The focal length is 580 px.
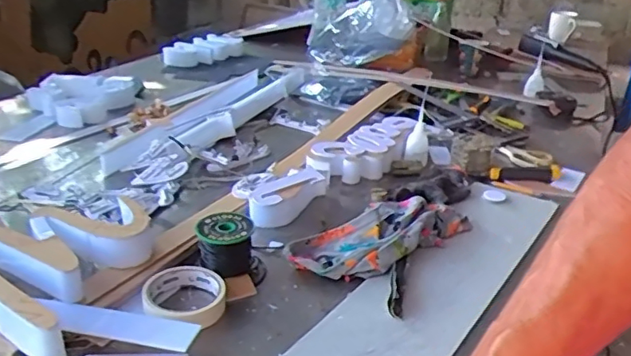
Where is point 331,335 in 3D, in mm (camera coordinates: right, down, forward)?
(17, 168, 615)

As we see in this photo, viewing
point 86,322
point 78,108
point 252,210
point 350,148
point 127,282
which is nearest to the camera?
point 86,322

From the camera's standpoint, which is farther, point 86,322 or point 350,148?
point 350,148

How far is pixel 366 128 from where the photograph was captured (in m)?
1.104

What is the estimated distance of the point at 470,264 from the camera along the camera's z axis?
0.752 m

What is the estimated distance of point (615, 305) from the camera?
0.328 metres

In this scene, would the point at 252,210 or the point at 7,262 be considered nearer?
the point at 7,262

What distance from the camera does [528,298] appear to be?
0.338 m

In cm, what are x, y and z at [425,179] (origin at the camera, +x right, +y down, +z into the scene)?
(18.0, 0.3, 94.0)

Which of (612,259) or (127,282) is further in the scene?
(127,282)

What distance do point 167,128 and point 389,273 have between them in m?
0.523

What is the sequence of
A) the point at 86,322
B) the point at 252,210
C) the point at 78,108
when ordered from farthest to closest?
the point at 78,108 > the point at 252,210 > the point at 86,322

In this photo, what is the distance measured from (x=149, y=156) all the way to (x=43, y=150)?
228 mm

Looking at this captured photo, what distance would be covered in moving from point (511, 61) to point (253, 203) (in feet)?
3.881

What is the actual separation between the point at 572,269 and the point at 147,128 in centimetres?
81.8

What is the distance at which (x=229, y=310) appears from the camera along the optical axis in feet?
2.141

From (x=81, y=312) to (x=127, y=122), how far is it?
62.9 cm

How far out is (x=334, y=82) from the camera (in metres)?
1.406

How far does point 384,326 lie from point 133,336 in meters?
0.261

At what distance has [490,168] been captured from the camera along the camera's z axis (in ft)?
3.335

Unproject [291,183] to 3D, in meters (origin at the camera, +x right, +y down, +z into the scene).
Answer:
(-0.035, 0.009, 0.859)

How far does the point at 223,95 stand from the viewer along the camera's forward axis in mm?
1309

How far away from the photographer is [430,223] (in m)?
0.784
